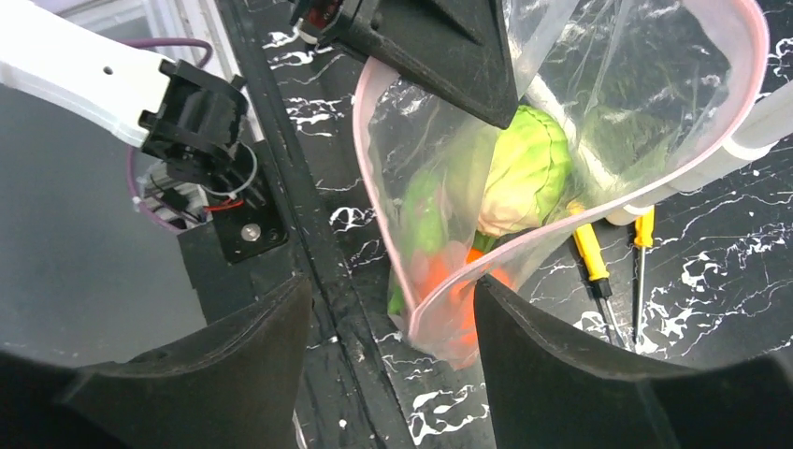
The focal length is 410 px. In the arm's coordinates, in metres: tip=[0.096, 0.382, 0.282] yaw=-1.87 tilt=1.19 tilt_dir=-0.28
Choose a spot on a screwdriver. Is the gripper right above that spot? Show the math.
Screwdriver: pixel (645, 222)
Going straight down, the gripper lands at: (403, 332)
Gap right in the picture ≈ 0.246 m
Gap up in the picture ≈ 0.102 m
Picture right, in the arm's axes = (cos(yaw), sin(yaw)) = (cos(-1.87), sin(-1.87)) = (-0.295, -0.956)
Picture up, in the arm's axes = (-sin(yaw), cos(yaw)) = (0.956, -0.295)
Move = gap right × picture right + gap up × picture up = 0.246 × (-0.295, -0.956) + 0.102 × (0.956, -0.295) = (0.025, -0.265) m
New position = tip + move = (0.096, 0.382) + (0.025, -0.265) = (0.121, 0.117) m
Distance to move = √(0.025² + (-0.265)²) = 0.266 m
Lined up (within 0.02 m)? 0.266 ≥ 0.02, so no
